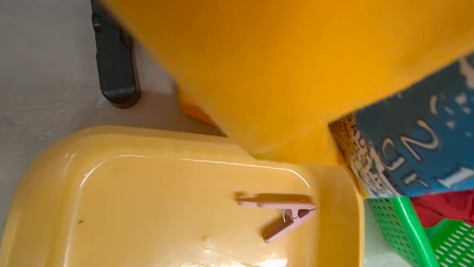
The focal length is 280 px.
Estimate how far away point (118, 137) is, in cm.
18.8
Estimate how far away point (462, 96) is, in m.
0.074
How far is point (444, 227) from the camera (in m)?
0.293
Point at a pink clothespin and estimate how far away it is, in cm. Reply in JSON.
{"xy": [298, 216], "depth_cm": 25.4}
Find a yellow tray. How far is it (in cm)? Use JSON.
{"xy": [130, 211], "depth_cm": 22.6}
